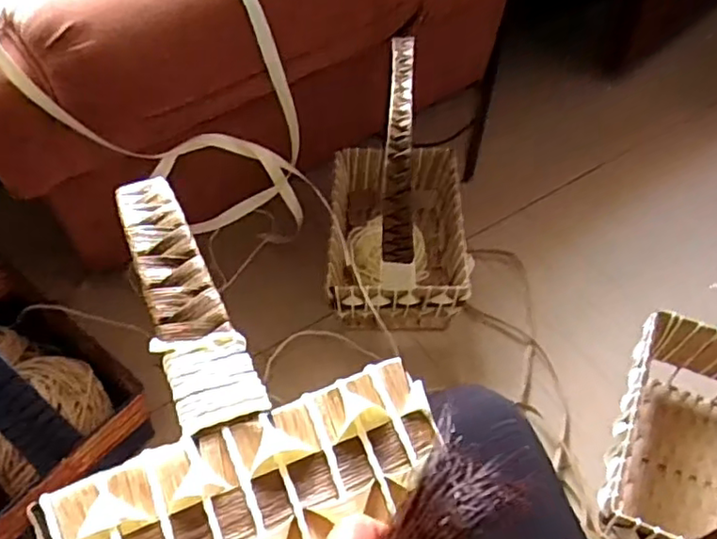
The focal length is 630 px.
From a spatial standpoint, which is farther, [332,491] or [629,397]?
[629,397]

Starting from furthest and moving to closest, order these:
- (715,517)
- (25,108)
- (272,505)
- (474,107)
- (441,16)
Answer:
1. (474,107)
2. (441,16)
3. (715,517)
4. (25,108)
5. (272,505)

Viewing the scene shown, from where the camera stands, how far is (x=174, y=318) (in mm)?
391

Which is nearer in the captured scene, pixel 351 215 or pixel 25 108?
pixel 25 108

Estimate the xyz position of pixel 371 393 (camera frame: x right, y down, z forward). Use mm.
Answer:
(8, 74, 378)

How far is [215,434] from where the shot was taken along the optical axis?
35.3 centimetres

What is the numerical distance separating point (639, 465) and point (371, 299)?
48.7 cm

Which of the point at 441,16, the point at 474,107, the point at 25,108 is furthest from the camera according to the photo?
the point at 474,107

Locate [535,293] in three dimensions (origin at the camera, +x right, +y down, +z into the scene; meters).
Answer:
(0.339, 0.046, 1.206)

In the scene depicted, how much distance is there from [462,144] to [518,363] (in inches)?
24.59

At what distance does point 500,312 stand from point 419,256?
0.222 meters

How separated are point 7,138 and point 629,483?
1.010 m

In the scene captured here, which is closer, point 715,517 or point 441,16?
point 715,517

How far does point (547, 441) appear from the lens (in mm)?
985

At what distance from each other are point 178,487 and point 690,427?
0.968 metres

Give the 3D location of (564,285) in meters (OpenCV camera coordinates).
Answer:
(0.394, 0.030, 1.207)

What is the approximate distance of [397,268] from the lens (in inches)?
38.37

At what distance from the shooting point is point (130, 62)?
0.841 meters

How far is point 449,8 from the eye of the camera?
1203 millimetres

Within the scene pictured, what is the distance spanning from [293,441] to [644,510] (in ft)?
2.550

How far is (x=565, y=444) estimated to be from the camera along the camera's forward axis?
976 mm

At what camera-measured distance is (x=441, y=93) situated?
1.425m

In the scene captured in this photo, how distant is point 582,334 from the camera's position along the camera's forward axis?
1.132 metres
